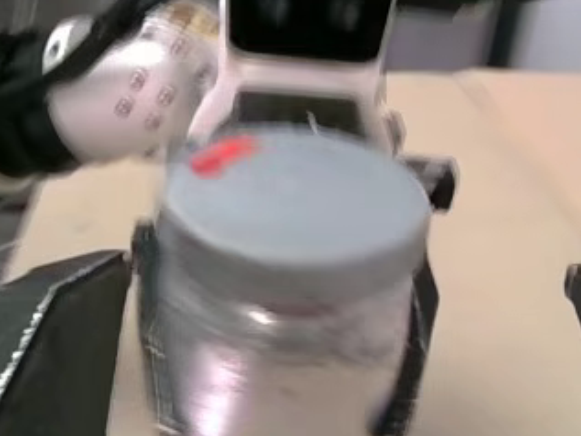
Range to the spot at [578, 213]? 0.531 m
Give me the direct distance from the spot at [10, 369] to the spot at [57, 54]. 0.245 m
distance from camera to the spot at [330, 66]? 0.195 m
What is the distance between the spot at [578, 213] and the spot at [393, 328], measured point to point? 0.448 m
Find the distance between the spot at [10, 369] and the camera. 0.065 m
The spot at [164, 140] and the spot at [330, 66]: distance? 0.118 m
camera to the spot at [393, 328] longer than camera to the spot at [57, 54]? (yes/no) no
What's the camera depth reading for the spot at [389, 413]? 0.140 m
